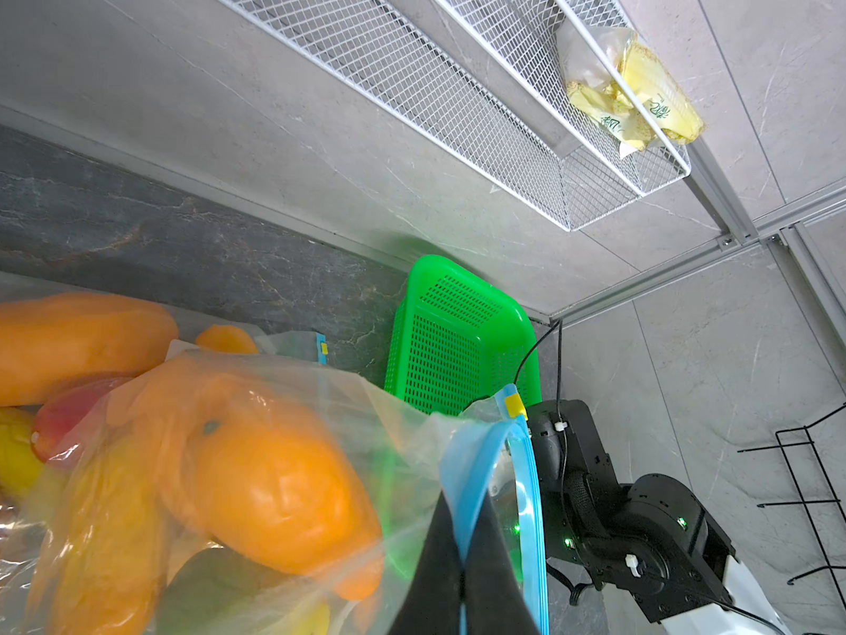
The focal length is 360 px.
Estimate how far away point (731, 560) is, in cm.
25.4
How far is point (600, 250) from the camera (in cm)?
68.0
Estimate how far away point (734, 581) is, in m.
0.240
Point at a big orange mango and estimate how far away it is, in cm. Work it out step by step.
Location: (92, 334)
Opposite edges: (57, 294), (70, 387)
Apparent size = √((70 - 57)² + (387 - 294)²) = 94 px
Actual size ≈ 6.9 cm
Depth = focal length · actual size / apparent size = 360 · 6.9 / 94 = 26.4 cm
